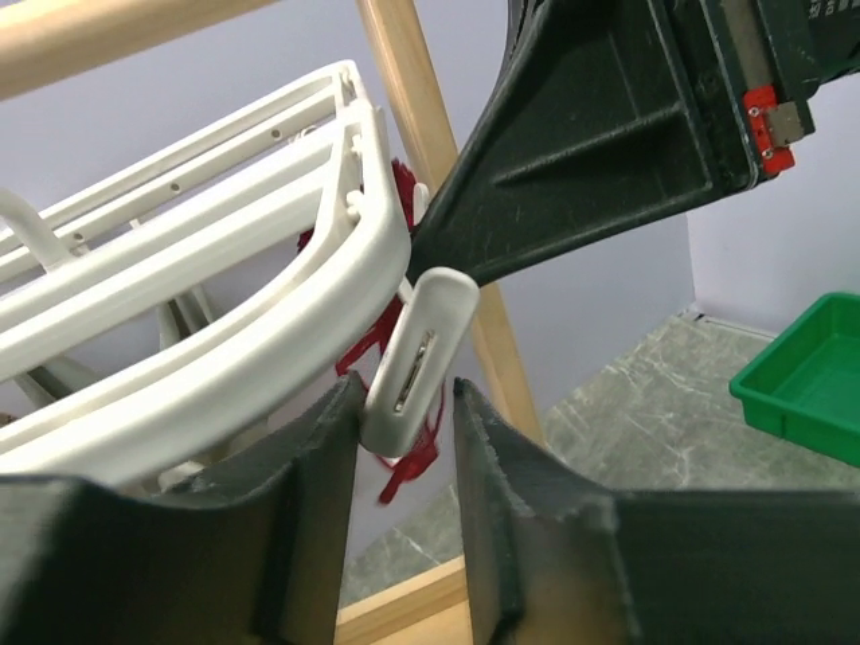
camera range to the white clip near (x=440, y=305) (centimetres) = 13.1
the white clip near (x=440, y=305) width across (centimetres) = 1.6
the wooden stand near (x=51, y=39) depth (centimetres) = 20.1
